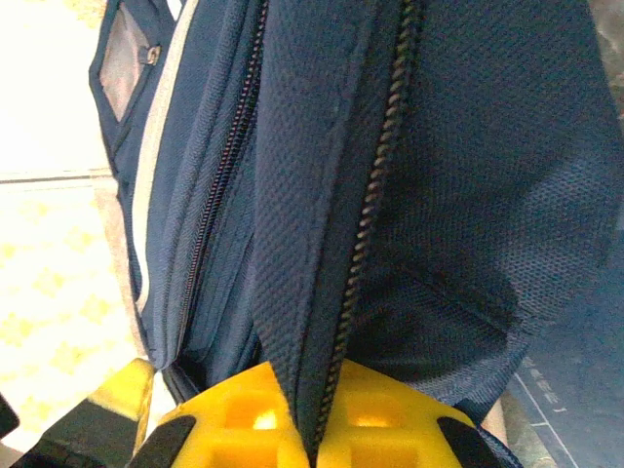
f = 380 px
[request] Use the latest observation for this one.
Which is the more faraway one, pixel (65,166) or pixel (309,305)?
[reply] Pixel (65,166).
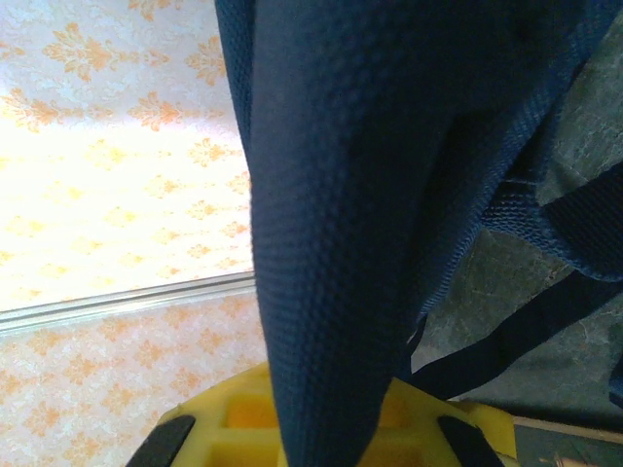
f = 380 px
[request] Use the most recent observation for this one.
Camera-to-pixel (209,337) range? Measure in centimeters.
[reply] 83.3 centimetres.
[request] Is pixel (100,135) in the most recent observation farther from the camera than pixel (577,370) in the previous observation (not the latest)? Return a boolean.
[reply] True
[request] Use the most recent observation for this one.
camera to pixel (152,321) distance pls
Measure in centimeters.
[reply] 81.3 centimetres.
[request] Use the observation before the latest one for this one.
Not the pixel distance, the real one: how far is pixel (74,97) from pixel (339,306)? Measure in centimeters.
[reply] 64.7 centimetres.
